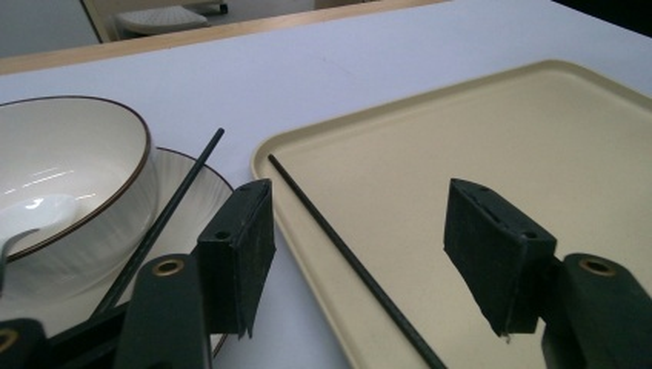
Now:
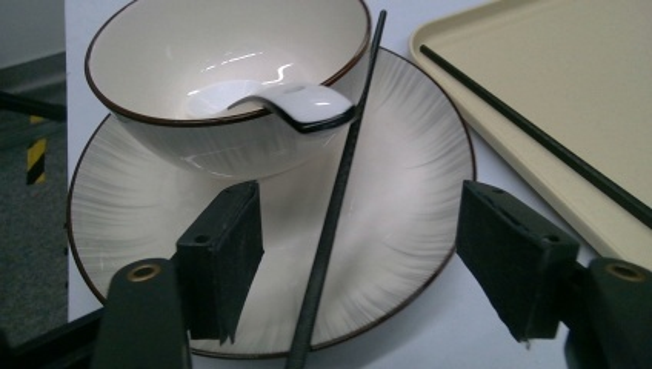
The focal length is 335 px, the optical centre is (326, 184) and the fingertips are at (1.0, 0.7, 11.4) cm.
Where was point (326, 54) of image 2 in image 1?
[123, 165]
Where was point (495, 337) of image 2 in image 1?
out of view
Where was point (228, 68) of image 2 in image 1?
[33, 188]
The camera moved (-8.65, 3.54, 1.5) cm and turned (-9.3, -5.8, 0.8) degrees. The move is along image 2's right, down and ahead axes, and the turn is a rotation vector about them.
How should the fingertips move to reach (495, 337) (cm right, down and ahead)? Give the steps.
In image 1: out of view, so can't triangulate
Depth by eye ≈ 13.3 cm
Right of the camera = (x - centre x) × depth / focal length = (495 - 326) × 13.3 / 335 = 6.7 cm
Down from the camera = (y - centre y) × depth / focal length = (337 - 184) × 13.3 / 335 = 6.1 cm
From the fingertips = (right, down, depth) - fingertips = (6.7, 6.1, 13.3) - (1.0, 0.7, 11.4) = (5.7, 5.4, 1.9) cm
Between the fingers? no
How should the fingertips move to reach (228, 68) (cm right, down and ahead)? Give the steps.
In image 1: (33, 188)
Lens distortion: small
With the camera's turn undone = (33, 188) rotated by (9.3, 5.8, -0.8) degrees = (85, 139)
Parallax in x = 85 - 228 = -143 px
Pixels from centre = 85 - 326 = -241 px
Depth = (focal length × move right - pixels from centre × move ahead) / parallax = (335 × (-8.65) - (-241) × 1.5) / (-143) = (-2897.75 - (-361.5)) / (-143) = -2536.25 / (-143) = 17.7 cm
Right of the camera = (x - centre x) × depth / focal length = (228 - 326) × 17.7 / 335 = -5.2 cm
Down from the camera = (y - centre y) × depth / focal length = (68 - 184) × 17.7 / 335 = -6.1 cm
From the fingertips = (right, down, depth) - fingertips = (-5.2, -6.1, 17.7) - (1.0, 0.7, 11.4) = (-6.2, -6.8, 6.3) cm
Between the fingers? no
